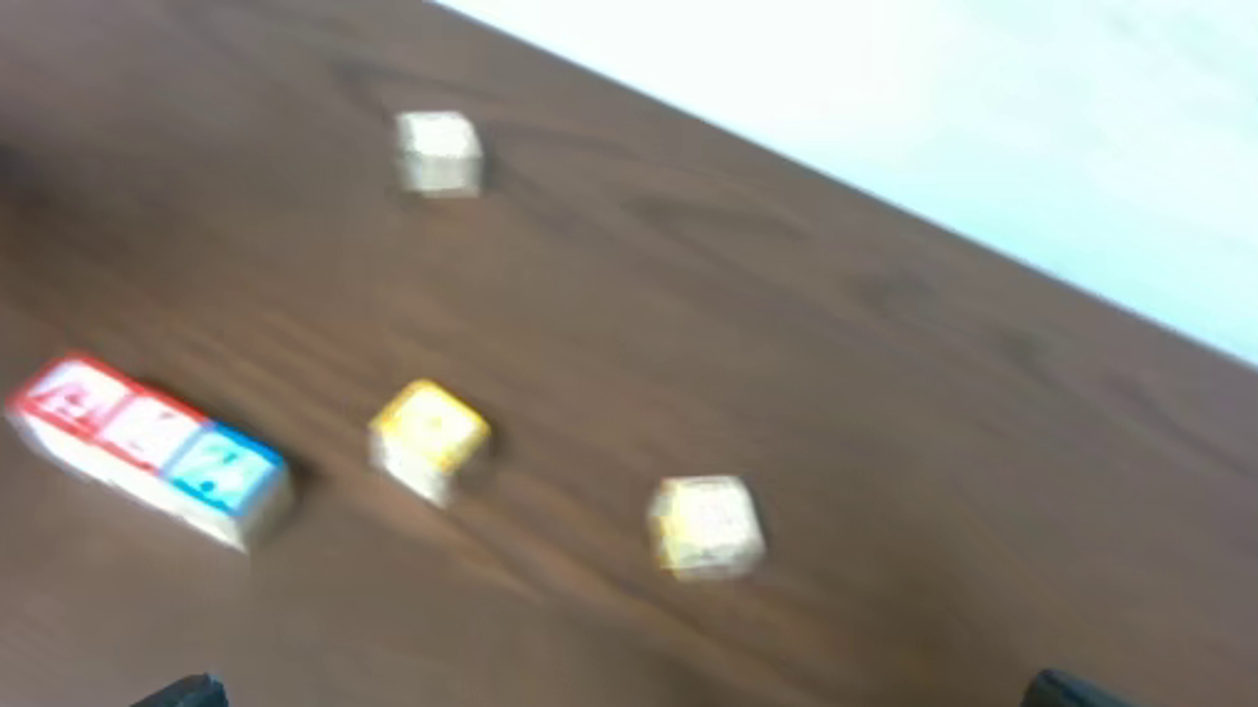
true width of the pale cube at (705, 517) (m): 0.045
the pale cube at (705, 517) z-depth (m): 0.327
the block at (430, 432) width estimate (m): 0.040
